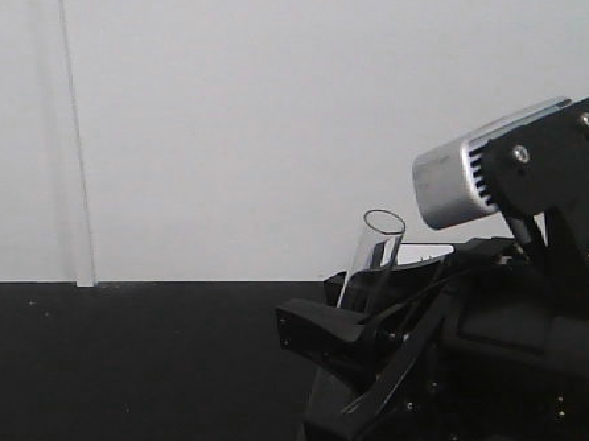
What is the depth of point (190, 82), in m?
0.876
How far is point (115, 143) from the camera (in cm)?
91.2
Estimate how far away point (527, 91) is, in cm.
89.0
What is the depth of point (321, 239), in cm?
98.0
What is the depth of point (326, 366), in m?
0.274
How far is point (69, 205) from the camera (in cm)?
94.7
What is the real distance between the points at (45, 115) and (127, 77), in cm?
12.9
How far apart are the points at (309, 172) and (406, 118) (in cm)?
15.3
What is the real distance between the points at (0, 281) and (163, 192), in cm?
30.4
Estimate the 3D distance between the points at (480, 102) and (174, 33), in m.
0.424
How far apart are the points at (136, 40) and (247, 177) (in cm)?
24.3
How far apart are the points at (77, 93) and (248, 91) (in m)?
0.233
